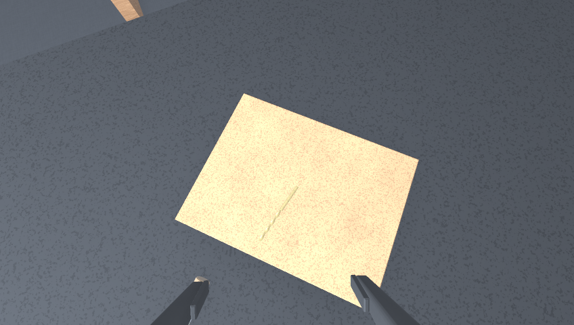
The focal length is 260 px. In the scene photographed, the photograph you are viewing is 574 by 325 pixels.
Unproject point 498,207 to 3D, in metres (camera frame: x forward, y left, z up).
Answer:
(0.284, -0.231, -0.049)

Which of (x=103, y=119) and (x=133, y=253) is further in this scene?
(x=103, y=119)

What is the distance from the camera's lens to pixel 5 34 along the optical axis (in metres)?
1.523

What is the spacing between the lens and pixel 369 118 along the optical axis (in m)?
0.319

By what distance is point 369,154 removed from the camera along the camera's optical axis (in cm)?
26.1

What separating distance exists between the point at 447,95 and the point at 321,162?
200 millimetres

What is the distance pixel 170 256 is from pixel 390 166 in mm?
246

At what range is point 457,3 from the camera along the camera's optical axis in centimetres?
37.0

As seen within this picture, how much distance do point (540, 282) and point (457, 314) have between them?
93 mm

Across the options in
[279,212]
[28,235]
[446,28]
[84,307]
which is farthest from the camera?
[446,28]

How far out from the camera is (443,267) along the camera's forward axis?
0.267 meters

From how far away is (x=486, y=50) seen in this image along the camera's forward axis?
345mm

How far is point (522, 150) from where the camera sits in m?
0.303

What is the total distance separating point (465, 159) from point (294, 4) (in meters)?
0.307

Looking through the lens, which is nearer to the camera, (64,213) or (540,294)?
(540,294)

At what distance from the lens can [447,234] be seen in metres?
0.277

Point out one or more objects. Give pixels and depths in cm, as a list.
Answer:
- box (325, 205): 24.7 cm

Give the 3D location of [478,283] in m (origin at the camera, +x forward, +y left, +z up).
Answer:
(0.262, -0.193, -0.122)
